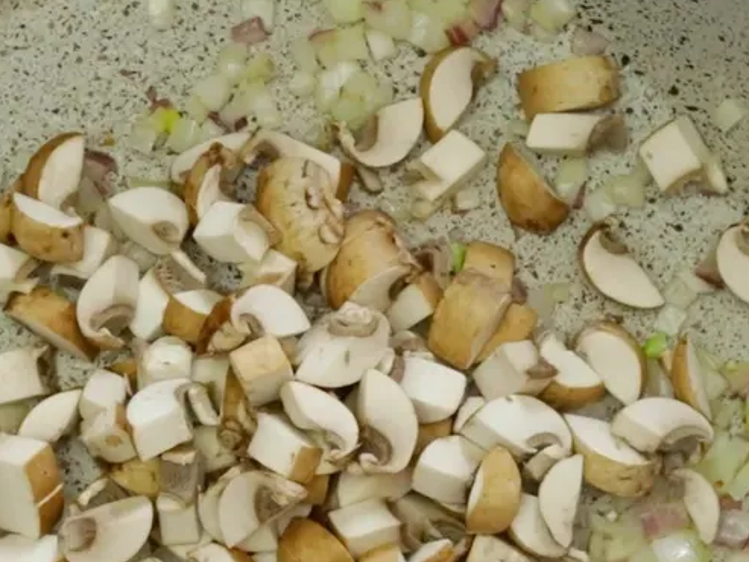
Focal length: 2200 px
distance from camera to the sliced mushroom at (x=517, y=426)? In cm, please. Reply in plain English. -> The sliced mushroom at (x=517, y=426) lies at roughly 46.2 cm from the camera.
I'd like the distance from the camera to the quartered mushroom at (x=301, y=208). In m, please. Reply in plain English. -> The quartered mushroom at (x=301, y=208) is at a depth of 0.468 m.
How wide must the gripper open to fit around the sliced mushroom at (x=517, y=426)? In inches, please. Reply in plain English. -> Measured across, the sliced mushroom at (x=517, y=426) comes to 0.5 in.
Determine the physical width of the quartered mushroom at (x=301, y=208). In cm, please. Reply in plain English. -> Measured across, the quartered mushroom at (x=301, y=208) comes to 1.6 cm.
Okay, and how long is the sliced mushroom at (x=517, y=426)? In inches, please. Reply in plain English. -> The length of the sliced mushroom at (x=517, y=426) is about 0.8 in.
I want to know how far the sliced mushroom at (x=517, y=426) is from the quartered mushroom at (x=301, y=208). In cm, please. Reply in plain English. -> The sliced mushroom at (x=517, y=426) and the quartered mushroom at (x=301, y=208) are 6.5 cm apart.
